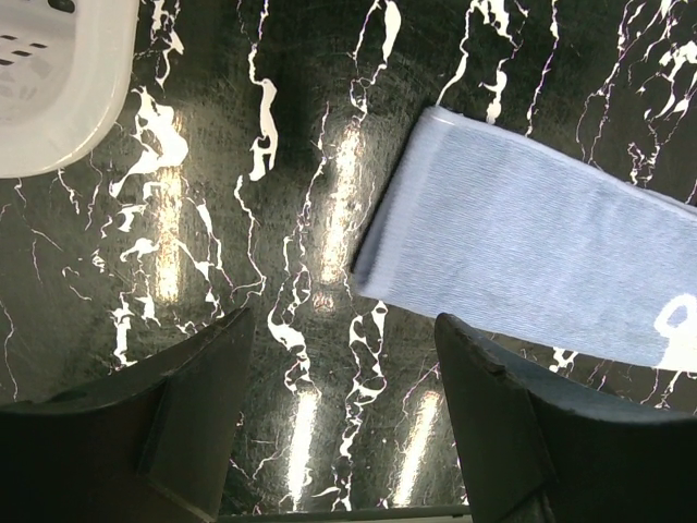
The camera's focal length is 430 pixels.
The side offset from the fingertips to the light blue terry towel at (497, 231) works out to 0.096 meters right.
The camera's distance to the light blue terry towel at (497, 231) comes out to 0.274 meters.
